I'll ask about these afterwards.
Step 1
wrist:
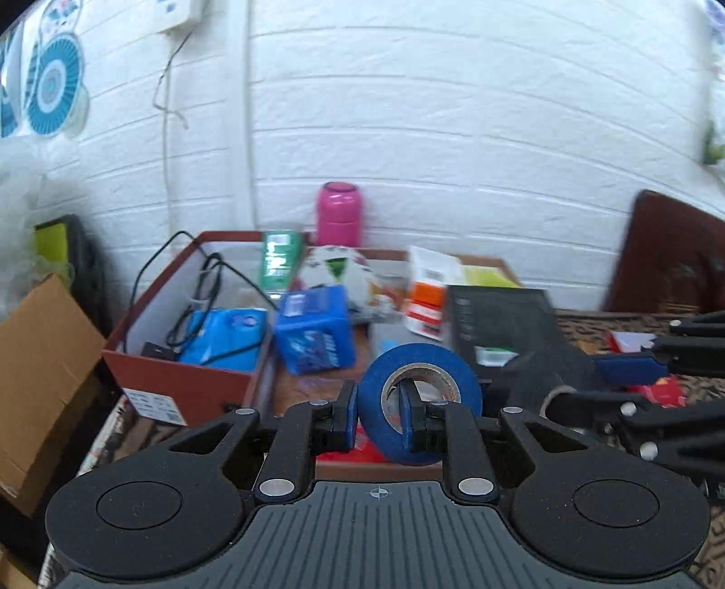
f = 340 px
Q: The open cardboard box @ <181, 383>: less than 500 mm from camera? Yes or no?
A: yes
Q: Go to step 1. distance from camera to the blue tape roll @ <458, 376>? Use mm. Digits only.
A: 144
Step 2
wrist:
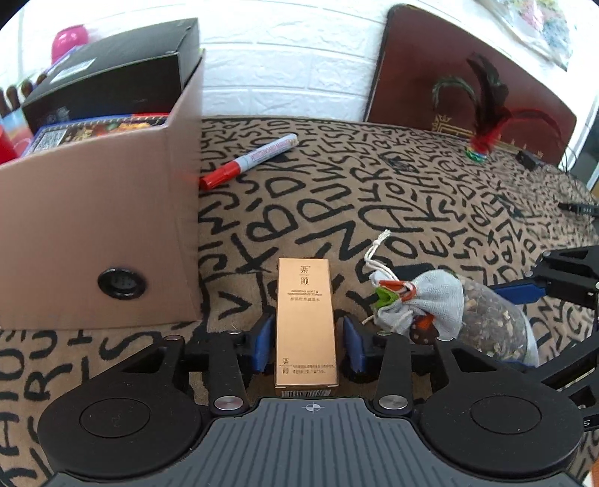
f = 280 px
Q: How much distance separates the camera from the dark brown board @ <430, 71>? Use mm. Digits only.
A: 421
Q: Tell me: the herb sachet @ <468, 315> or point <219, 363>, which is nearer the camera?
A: point <219, 363>
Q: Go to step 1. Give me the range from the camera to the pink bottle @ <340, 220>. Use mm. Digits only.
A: 438
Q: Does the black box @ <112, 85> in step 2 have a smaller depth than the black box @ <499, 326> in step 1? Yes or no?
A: yes
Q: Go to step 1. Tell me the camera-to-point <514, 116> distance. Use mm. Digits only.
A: 406
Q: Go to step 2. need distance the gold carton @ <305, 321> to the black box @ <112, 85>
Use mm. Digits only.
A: 157
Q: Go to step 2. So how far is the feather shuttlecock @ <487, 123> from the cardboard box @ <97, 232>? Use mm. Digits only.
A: 550
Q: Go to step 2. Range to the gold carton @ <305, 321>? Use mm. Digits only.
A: 139
